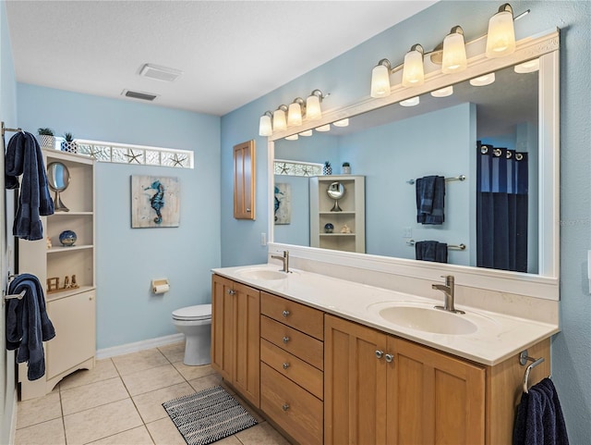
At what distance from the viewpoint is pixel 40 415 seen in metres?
2.40

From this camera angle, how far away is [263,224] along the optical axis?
10.8 ft

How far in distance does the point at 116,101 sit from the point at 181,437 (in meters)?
2.93

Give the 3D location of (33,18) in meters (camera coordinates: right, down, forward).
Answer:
(-1.49, -1.16, 2.03)

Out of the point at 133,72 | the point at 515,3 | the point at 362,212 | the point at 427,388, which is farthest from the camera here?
the point at 133,72

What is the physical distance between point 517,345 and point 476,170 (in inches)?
33.0

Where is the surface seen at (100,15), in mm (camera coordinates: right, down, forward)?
(-1099, -1163, 2014)

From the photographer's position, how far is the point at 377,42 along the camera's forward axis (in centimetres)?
218

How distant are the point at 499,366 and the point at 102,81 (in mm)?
3334

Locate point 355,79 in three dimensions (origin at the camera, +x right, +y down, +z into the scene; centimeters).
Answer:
(39, -94, 235)

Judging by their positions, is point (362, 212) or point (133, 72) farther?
point (133, 72)

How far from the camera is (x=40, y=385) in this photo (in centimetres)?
263

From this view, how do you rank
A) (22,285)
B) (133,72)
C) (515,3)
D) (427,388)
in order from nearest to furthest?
(427,388) → (515,3) → (22,285) → (133,72)

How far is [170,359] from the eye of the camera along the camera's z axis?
3.33 m

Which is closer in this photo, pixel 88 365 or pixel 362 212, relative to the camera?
pixel 362 212

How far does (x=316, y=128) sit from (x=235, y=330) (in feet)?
5.17

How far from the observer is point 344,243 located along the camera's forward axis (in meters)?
2.44

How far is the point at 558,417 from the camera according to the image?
1.33 m

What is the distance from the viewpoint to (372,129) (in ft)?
7.43

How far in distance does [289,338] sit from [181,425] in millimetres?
987

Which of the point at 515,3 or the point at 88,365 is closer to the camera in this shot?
the point at 515,3

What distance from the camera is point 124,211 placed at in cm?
348

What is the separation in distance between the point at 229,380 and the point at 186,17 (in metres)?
2.37
